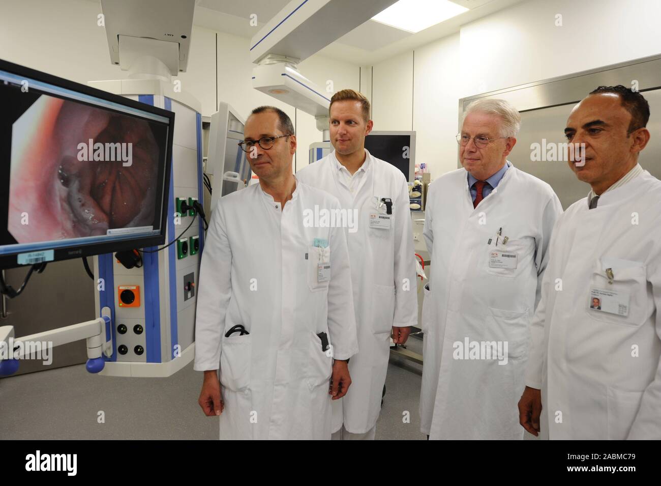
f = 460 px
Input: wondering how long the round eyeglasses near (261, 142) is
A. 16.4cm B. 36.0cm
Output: A.
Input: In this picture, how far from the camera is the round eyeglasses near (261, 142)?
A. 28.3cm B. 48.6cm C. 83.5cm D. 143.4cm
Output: D.
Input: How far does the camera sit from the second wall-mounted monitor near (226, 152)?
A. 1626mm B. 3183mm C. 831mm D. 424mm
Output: A.
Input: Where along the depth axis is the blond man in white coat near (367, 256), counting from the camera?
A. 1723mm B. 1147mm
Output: A.
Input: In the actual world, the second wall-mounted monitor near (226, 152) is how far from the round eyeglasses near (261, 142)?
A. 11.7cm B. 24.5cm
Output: B.
